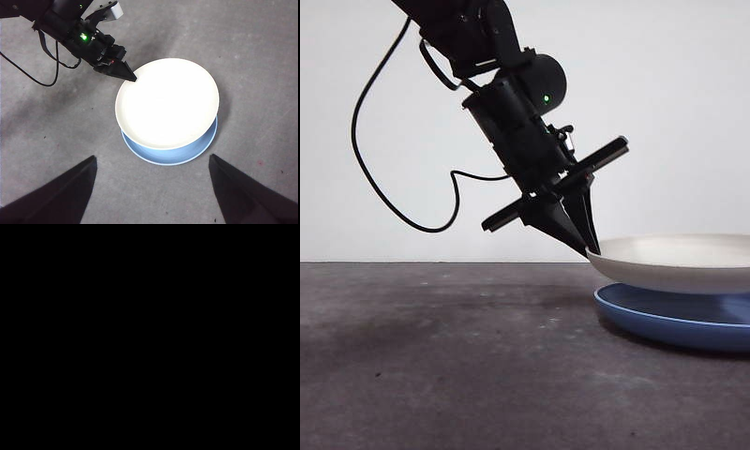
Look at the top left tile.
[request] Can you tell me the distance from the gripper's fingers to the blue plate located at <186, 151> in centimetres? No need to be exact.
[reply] Around 30 centimetres
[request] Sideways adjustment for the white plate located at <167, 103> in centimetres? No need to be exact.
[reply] Right: 3 centimetres
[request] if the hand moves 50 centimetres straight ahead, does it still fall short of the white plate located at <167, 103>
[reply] No
